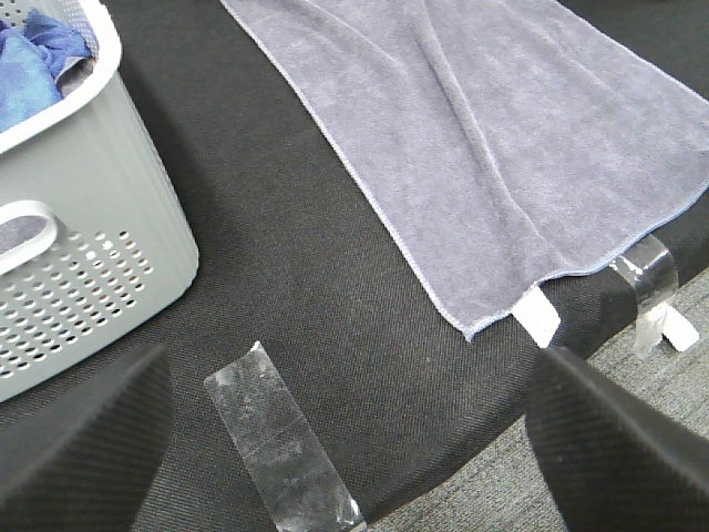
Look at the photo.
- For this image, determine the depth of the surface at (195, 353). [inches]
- 14.7 in.
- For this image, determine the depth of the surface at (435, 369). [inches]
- 14.2 in.
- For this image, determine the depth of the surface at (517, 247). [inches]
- 15.7 in.
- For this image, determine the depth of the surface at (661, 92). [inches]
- 19.3 in.
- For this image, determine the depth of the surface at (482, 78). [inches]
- 20.3 in.
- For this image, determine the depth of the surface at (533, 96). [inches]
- 19.5 in.
